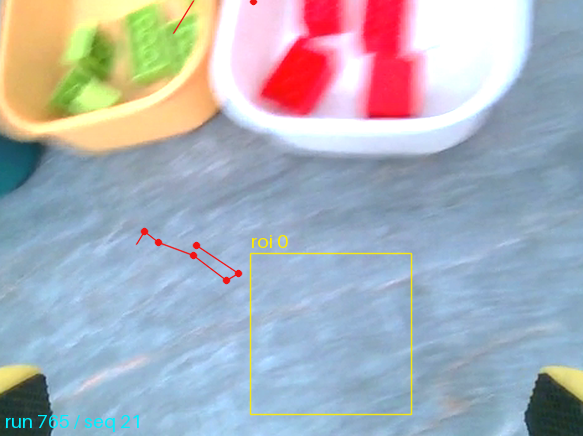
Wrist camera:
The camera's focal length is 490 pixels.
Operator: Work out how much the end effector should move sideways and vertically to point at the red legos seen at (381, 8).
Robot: 6.1 cm to the right, then 5.2 cm up
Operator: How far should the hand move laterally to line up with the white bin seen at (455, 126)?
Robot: 8.4 cm to the right
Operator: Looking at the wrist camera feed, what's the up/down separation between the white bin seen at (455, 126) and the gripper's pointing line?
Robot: 0.3 cm up
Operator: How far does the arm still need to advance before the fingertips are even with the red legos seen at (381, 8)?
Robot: 26.9 cm
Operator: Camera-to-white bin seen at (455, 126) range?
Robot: 24.1 cm
